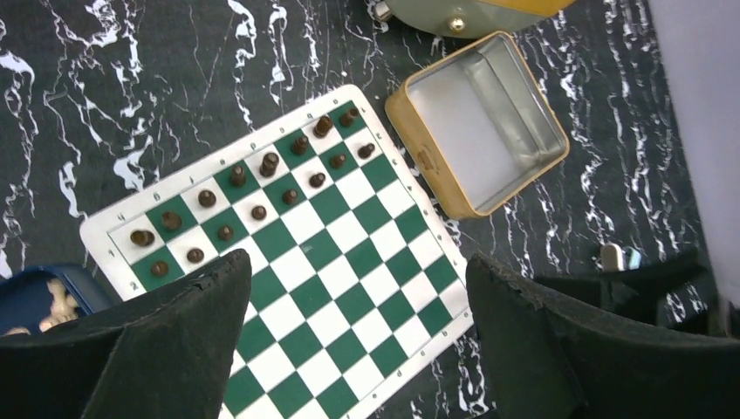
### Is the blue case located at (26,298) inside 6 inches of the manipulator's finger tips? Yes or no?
No.

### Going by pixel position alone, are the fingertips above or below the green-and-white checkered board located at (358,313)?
Above.

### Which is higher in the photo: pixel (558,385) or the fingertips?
The fingertips.

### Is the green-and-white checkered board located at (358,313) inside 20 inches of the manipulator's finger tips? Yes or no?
Yes.

